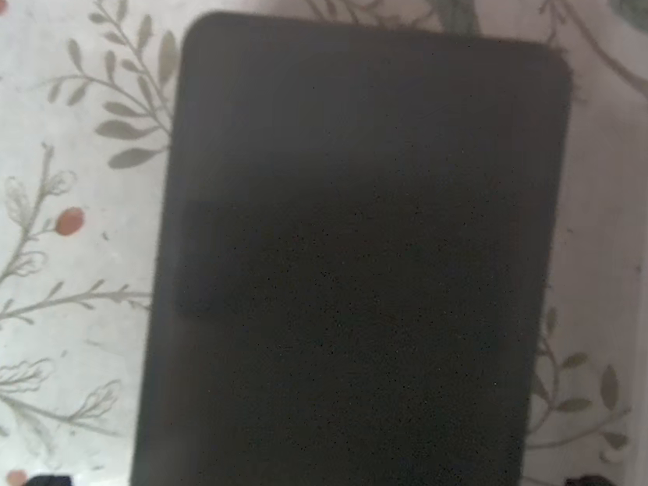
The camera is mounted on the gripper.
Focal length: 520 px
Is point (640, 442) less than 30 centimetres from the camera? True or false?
True
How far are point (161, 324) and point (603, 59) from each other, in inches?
4 inches
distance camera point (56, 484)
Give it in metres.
0.10 metres
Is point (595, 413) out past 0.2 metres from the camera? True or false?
False
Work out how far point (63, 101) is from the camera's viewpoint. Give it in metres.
0.12 metres
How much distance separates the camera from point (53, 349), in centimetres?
13 centimetres
